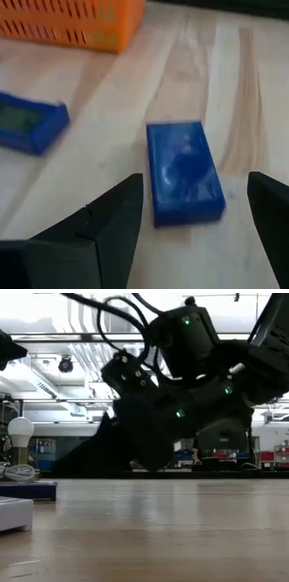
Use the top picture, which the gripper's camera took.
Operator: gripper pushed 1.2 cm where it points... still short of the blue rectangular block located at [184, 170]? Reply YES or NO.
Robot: YES
